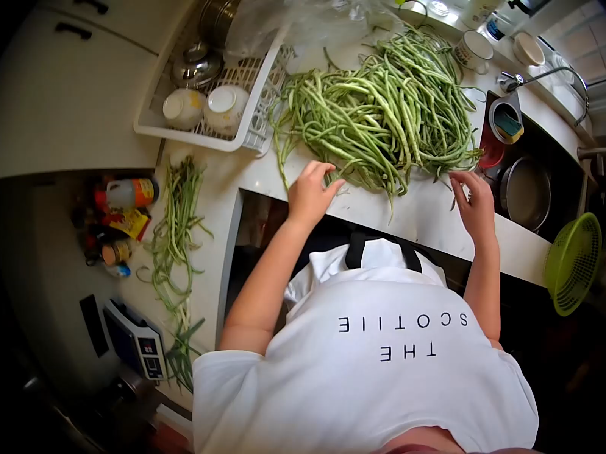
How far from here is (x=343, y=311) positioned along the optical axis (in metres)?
0.233

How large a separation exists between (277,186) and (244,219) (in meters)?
0.525

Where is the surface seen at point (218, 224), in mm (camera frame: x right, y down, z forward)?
(-228, -6, 601)

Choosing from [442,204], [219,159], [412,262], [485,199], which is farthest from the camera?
[219,159]

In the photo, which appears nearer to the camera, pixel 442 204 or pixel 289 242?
pixel 289 242

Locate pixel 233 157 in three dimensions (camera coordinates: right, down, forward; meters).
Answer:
(-0.178, -0.175, 0.556)

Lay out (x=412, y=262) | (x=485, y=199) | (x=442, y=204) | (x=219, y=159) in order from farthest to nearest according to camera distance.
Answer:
(x=219, y=159)
(x=442, y=204)
(x=412, y=262)
(x=485, y=199)

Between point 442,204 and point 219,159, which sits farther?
point 219,159

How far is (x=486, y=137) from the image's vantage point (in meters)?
0.591

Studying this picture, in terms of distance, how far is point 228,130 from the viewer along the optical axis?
461 millimetres

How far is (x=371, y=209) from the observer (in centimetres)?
51.6

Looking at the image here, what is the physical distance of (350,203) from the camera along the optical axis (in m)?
0.521

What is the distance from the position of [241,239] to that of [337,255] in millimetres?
700

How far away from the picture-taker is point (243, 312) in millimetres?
365

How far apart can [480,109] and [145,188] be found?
0.940 metres

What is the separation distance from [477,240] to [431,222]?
0.185 metres

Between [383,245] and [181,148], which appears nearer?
[383,245]

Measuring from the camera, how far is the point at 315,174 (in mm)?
407

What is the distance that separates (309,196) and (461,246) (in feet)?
1.363

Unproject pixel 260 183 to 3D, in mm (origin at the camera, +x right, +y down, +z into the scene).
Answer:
(-106, -107, 557)

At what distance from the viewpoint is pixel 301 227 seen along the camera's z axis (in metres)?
0.402

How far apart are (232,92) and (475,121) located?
58.1 cm

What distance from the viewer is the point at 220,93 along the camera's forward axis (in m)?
0.395
